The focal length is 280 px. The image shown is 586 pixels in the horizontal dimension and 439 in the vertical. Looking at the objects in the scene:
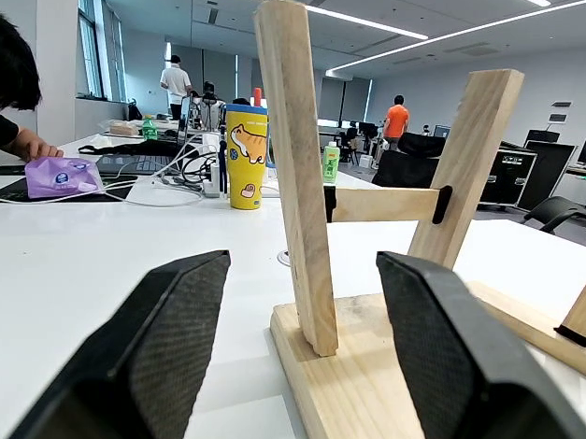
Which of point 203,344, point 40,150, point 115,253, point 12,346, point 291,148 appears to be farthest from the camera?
point 40,150

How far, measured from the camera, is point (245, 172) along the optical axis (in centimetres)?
60.7

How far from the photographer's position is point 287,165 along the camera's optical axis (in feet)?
0.568

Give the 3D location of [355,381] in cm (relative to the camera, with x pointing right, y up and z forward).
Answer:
(4.2, -10.9, 18.3)

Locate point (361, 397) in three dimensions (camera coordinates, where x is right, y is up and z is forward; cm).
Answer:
(4.3, -11.3, 17.1)

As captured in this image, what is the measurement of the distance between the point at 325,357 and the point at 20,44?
3.390ft

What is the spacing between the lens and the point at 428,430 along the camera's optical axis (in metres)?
0.064

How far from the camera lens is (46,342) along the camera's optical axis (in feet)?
0.724

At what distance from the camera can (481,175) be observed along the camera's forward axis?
0.710 ft

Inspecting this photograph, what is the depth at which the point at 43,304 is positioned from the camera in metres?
0.265

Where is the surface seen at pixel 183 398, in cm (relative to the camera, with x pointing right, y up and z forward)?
(-2.6, -4.3, 6.5)

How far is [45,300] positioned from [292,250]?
25.3cm

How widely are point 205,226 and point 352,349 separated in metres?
0.365

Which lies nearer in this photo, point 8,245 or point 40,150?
point 8,245

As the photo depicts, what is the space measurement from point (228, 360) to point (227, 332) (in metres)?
0.033

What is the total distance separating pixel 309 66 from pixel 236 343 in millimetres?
212

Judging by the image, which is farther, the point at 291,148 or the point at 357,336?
the point at 357,336

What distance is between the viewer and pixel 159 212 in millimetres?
557

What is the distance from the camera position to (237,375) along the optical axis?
0.207m

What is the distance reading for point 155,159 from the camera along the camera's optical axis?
1093mm

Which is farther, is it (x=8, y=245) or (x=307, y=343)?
(x=8, y=245)

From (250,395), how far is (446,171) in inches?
9.05

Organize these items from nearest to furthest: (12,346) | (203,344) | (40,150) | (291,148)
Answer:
(203,344), (291,148), (12,346), (40,150)
